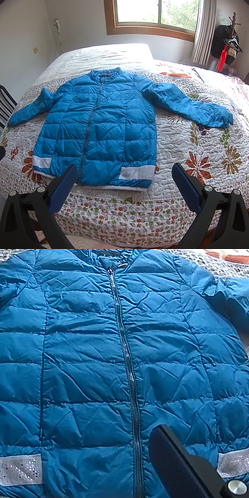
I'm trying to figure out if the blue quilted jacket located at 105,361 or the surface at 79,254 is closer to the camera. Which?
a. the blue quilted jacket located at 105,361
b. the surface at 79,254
a
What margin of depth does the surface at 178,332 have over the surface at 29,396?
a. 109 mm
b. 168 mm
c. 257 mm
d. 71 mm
a
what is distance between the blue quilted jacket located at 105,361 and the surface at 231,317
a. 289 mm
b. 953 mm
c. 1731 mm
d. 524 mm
a
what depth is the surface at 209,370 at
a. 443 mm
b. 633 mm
a
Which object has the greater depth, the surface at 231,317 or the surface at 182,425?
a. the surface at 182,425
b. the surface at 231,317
b
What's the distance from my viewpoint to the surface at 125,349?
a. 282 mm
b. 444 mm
b
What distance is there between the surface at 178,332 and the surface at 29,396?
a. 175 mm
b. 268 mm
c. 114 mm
b
